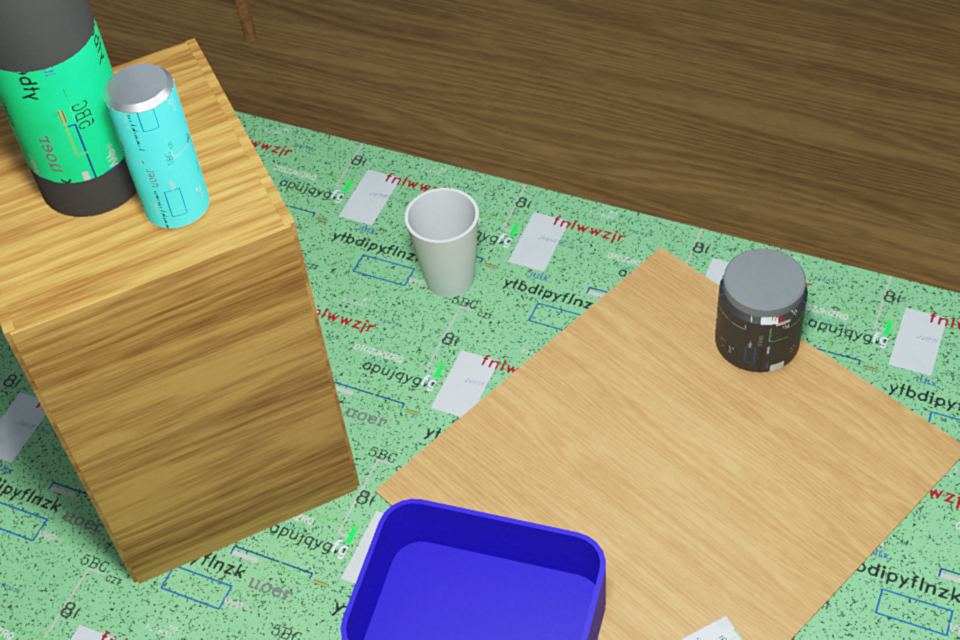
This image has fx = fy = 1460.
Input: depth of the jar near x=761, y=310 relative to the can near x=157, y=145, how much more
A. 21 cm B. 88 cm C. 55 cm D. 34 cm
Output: D. 34 cm
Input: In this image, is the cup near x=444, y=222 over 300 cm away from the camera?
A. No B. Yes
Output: A. No
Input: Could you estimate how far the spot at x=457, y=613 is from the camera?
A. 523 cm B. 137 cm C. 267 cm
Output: B. 137 cm
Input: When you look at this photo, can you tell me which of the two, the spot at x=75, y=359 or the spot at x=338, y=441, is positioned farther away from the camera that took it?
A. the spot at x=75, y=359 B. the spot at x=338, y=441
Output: B. the spot at x=338, y=441
